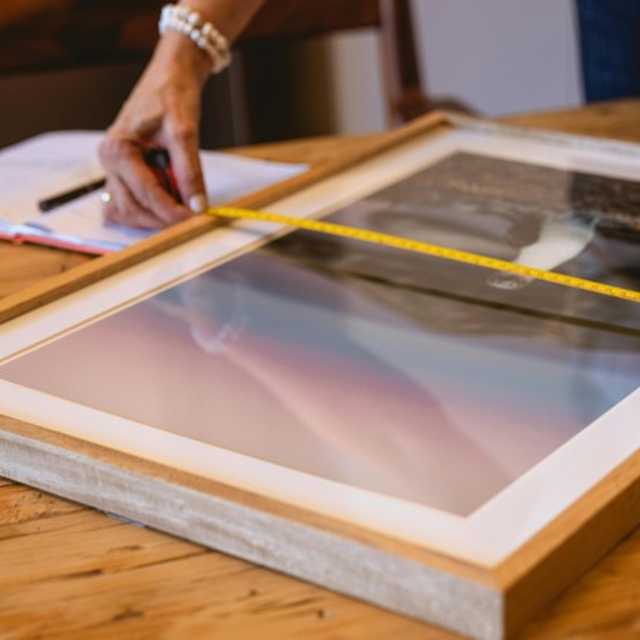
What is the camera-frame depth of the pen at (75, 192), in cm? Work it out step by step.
Opposite edges: (38, 208), (105, 179)
True span across the view ≈ 8.3 cm
Span in pixels = √((105 - 38)² + (208 - 179)²) = 73 px
Focal length ≈ 1220 px
Depth = focal length × true span / span in pixels = 1220 × 8.3 / 73 = 138.7 cm
